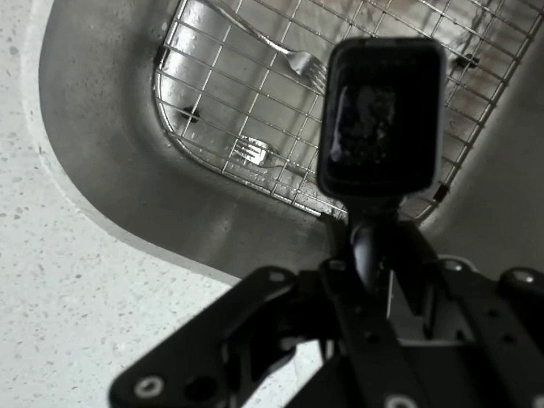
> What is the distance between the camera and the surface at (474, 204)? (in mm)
473 millimeters
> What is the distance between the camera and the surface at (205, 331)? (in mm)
98 millimeters
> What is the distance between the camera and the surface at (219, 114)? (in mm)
466 millimeters
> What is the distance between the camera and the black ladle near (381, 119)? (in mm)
138 millimeters
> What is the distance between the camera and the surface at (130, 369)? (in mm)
87 millimeters
